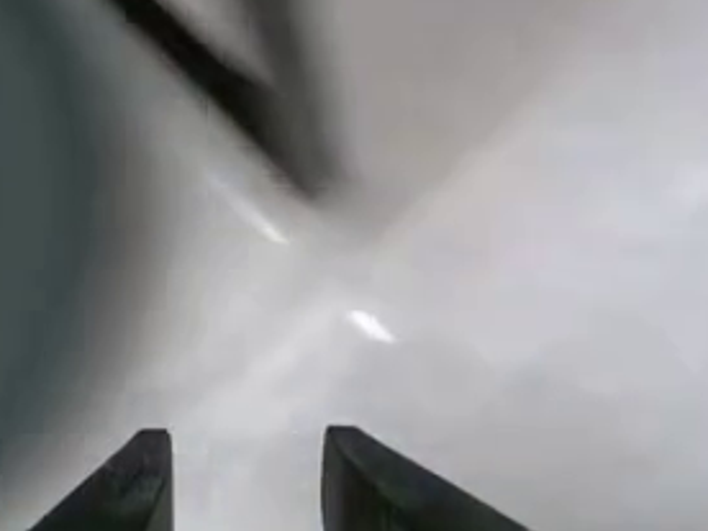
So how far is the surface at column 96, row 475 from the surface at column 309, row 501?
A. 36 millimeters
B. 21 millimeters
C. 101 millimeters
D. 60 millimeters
C
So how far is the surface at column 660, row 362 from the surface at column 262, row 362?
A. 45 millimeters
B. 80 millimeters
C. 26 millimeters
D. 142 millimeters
B
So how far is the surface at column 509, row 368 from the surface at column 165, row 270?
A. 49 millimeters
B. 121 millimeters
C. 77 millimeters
C
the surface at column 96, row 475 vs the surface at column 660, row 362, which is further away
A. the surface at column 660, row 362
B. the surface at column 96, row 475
A
